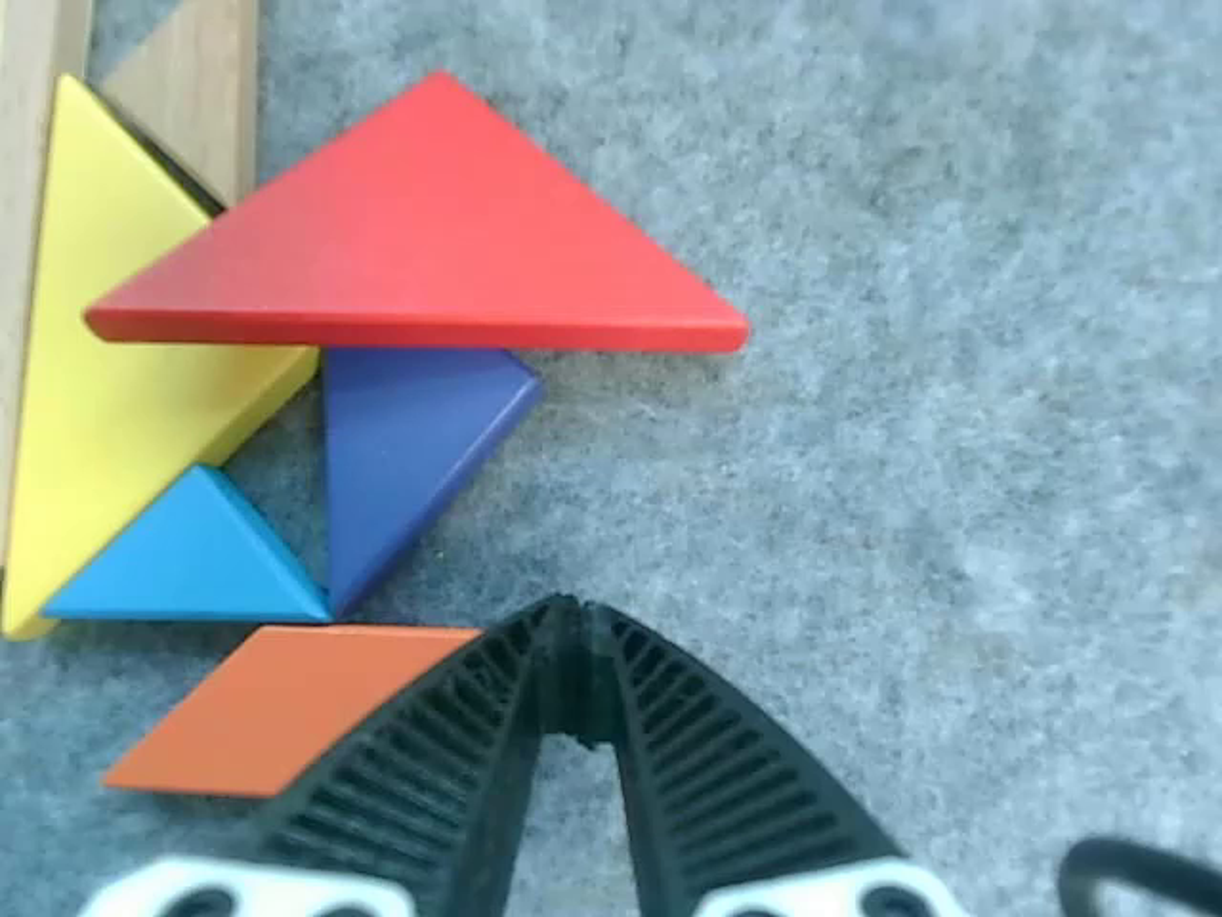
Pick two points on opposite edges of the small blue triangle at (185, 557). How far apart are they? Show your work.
Real size ≈ 2.3 cm
Endpoints: (185, 620), (187, 473)
Size in the image = √((187 − 185)² + (620 − 473)²) = 147 px
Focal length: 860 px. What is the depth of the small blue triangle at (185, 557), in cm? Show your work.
Depth = focal length × real size ÷ size in the image = 860 × 2.3 ÷ 147 = 13.5 cm
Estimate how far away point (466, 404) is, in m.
0.13
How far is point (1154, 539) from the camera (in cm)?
13.3
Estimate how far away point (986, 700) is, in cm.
13.2
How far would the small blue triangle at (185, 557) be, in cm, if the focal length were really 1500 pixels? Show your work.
Depth = focal length × real size ÷ size in the image = 1500 × 2.3 ÷ 147 = 23.5 cm
